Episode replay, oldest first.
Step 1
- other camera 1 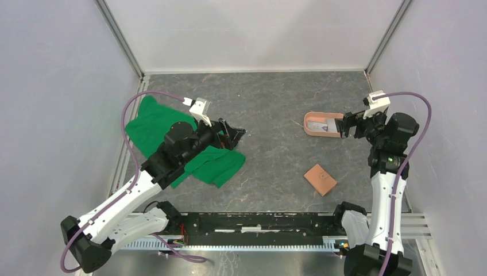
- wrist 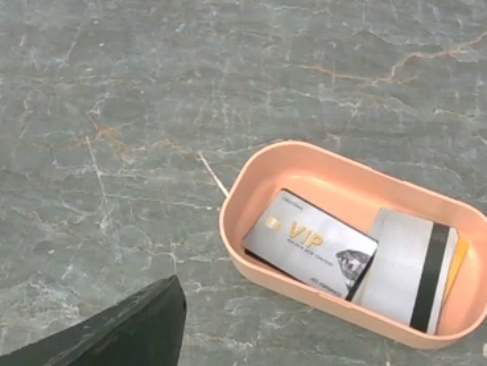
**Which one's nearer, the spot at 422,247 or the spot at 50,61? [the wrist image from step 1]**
The spot at 422,247.

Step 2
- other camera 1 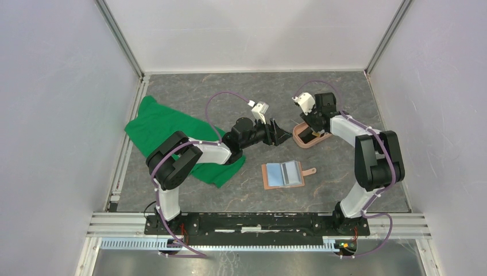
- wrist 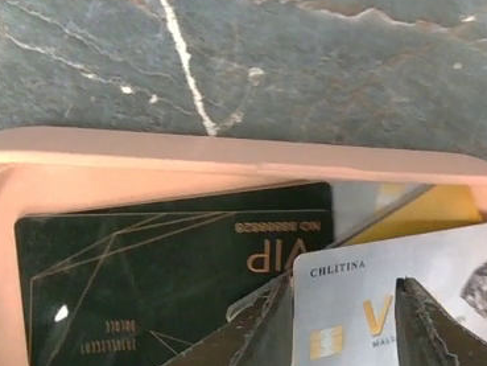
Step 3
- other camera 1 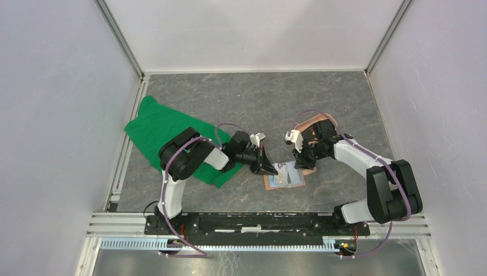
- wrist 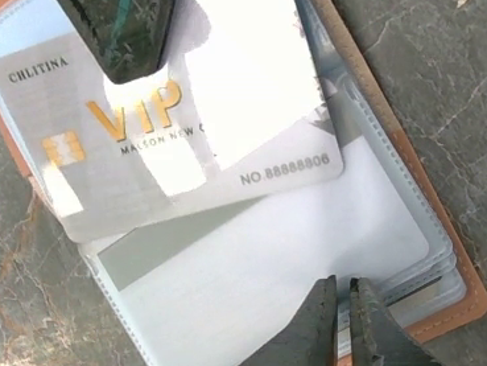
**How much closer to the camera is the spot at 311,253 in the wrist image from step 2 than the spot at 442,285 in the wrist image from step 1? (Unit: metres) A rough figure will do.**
0.22 metres.

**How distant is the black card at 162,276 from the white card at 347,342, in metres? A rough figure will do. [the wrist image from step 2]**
0.06 metres.

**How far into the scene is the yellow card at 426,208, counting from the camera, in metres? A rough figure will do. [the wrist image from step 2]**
0.18 metres.

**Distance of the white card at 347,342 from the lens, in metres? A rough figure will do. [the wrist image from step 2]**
0.17 metres.

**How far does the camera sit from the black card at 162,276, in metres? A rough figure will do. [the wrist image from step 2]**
0.17 metres.

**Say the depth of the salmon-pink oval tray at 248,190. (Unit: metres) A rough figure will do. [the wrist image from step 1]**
0.42 metres.

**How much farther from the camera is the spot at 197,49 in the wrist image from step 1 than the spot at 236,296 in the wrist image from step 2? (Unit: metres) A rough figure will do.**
0.34 metres.

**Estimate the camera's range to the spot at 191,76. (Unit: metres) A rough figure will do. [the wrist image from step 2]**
0.16 metres.

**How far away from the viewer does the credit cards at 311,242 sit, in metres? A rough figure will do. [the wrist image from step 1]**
0.41 metres.

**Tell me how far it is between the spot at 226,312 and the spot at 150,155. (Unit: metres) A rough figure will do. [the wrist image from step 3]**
0.05 metres.

